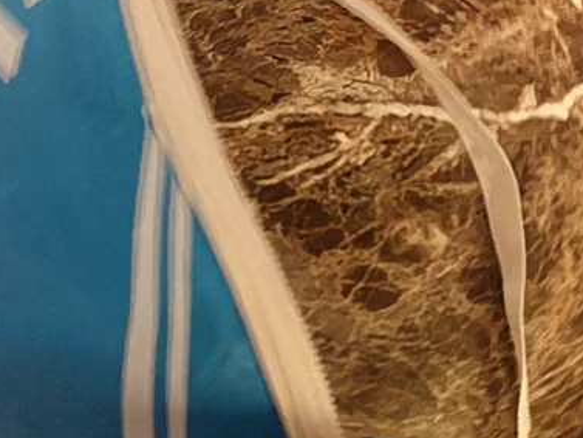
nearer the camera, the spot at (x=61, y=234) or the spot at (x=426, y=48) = The spot at (x=61, y=234)
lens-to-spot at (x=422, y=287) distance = 6.8 in
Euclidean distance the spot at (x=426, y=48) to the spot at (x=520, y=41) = 1.9 in
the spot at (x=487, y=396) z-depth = 6.6 in
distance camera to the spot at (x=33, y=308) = 5.8 in
